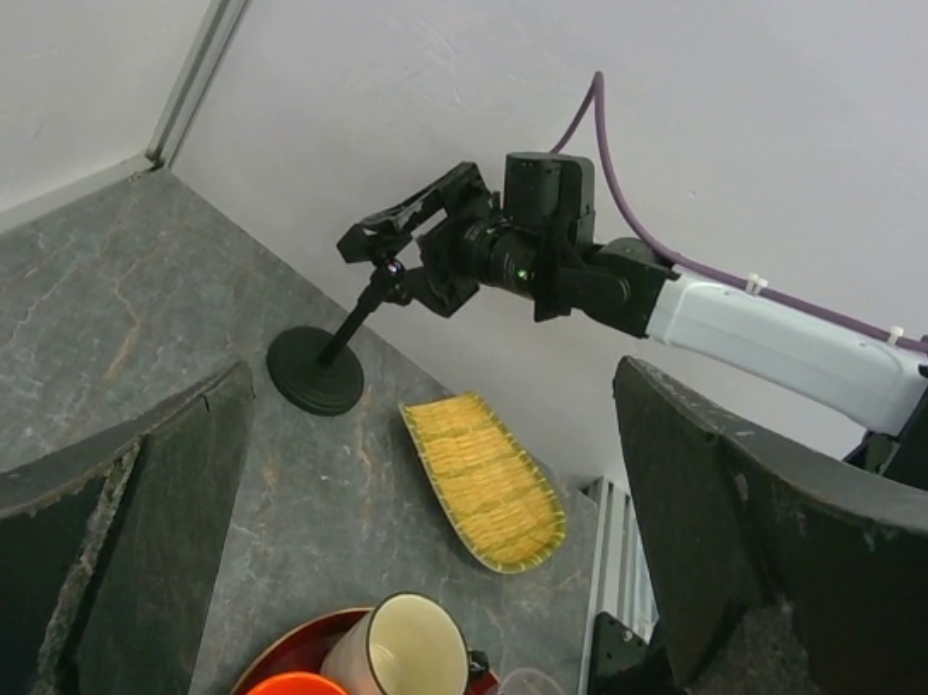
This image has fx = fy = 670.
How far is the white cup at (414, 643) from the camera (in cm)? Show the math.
Real span ≈ 9.6 cm
Endpoints: (337, 643), (465, 643)
Span in the image = 465 - 337 = 128 px
Depth = focal length * real span / span in the image = 670 * 9.6 / 128 = 50.2 cm
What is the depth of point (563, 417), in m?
0.89
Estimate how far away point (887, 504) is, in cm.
6.9
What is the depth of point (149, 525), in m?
0.10
